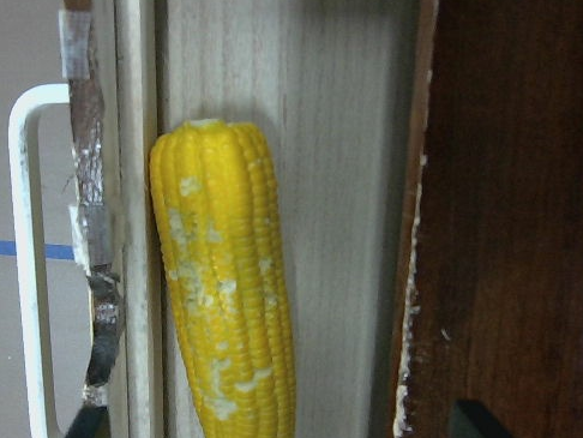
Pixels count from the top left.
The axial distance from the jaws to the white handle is 6.2 cm.
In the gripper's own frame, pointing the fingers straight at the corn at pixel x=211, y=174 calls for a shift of 2.0 cm to the left and 6.7 cm up.
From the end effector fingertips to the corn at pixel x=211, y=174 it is 8.5 cm.
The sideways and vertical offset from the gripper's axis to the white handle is 8.1 cm to the left and 9.7 cm up.
